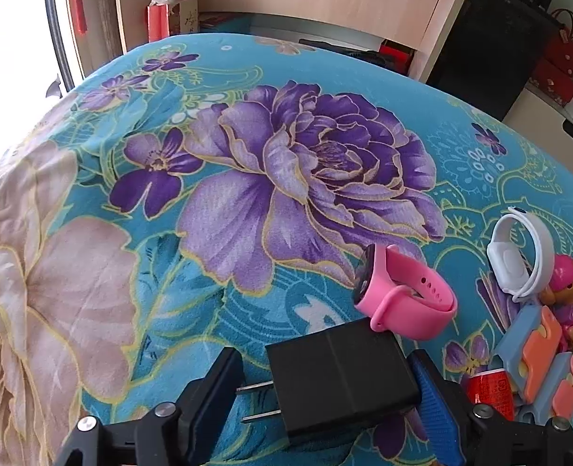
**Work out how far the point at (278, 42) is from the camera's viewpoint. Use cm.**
about 32.1 centimeters

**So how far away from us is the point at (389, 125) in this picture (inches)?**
about 9.2 inches

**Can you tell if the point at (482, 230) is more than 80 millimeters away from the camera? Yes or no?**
yes

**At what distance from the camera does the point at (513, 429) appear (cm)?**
about 4.6 centimeters

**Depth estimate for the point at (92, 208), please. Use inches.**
about 6.3 inches

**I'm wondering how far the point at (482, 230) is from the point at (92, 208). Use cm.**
about 27.5 centimeters

